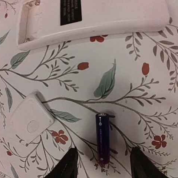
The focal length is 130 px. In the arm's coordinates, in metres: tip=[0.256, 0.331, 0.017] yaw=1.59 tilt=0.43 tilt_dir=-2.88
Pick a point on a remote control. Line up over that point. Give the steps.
Remote control: at (94, 16)
Where the gripper would land: (103, 153)
Error right in the picture: about -0.003 m
Error up in the picture: about 0.102 m
Picture right, in the arm's axes = (cos(yaw), sin(yaw)) = (cos(1.59), sin(1.59)) = (-0.019, 1.000)
Picture up, in the arm's axes = (-sin(yaw), cos(yaw)) = (-1.000, -0.019)
Move = error right * picture right + error up * picture up = -0.003 * (-0.019, 1.000) + 0.102 * (-1.000, -0.019) = (-0.102, -0.005) m
New position = tip + move = (0.256, 0.331) + (-0.102, -0.005) = (0.154, 0.326) m
Length of the move = sqrt((-0.102)^2 + (-0.005)^2) = 0.102 m
Already lined up (within 0.02 m)? 0.102 >= 0.02, so no
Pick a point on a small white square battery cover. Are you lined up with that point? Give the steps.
Small white square battery cover: at (31, 122)
Where the gripper would land: (103, 153)
Error right in the picture: about -0.068 m
Error up in the picture: about 0.021 m
Picture right, in the arm's axes = (cos(yaw), sin(yaw)) = (cos(1.59), sin(1.59)) = (-0.019, 1.000)
Picture up, in the arm's axes = (-sin(yaw), cos(yaw)) = (-1.000, -0.019)
Move = error right * picture right + error up * picture up = -0.068 * (-0.019, 1.000) + 0.021 * (-1.000, -0.019) = (-0.020, -0.068) m
New position = tip + move = (0.256, 0.331) + (-0.020, -0.068) = (0.236, 0.263) m
Length of the move = sqrt((-0.020)^2 + (-0.068)^2) = 0.071 m
Lined up (within 0.02 m)? 0.071 >= 0.02, so no
